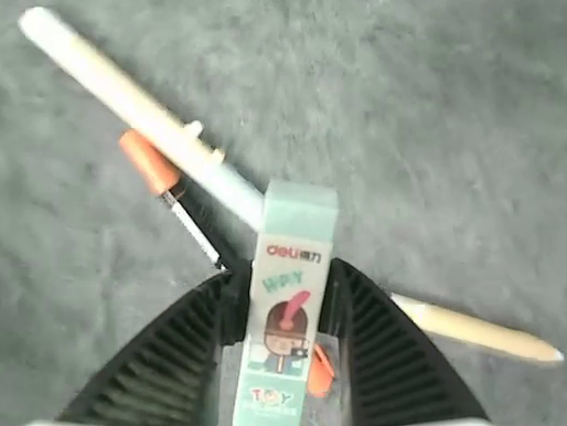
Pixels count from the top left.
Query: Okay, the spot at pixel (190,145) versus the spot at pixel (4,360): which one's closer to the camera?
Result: The spot at pixel (190,145)
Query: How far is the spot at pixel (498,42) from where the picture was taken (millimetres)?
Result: 181mm
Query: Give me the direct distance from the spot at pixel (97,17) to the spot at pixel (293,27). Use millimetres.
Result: 73mm
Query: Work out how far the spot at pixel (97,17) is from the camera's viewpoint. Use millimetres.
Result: 189mm
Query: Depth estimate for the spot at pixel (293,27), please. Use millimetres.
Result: 185mm
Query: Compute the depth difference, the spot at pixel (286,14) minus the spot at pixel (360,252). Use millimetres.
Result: -30mm
